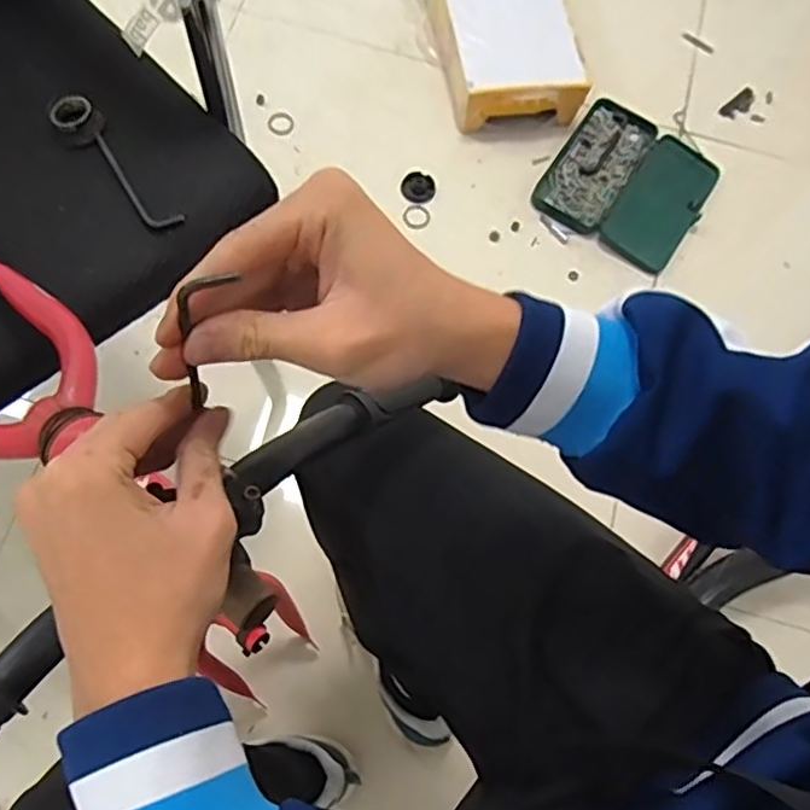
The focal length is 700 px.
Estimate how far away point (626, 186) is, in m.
1.163
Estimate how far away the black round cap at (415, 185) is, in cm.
115.4
